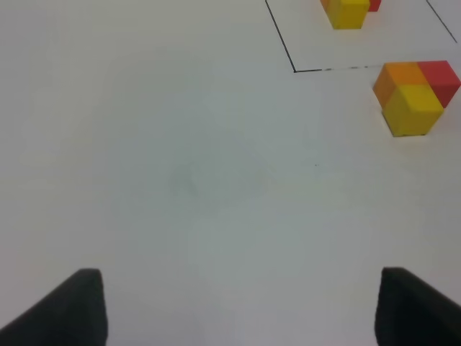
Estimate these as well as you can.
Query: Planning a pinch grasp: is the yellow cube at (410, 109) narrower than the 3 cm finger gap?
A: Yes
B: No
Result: B
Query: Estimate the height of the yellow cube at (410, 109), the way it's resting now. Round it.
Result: 4 cm
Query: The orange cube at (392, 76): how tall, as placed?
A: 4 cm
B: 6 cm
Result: A
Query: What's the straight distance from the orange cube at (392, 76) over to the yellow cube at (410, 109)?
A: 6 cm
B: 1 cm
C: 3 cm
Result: A
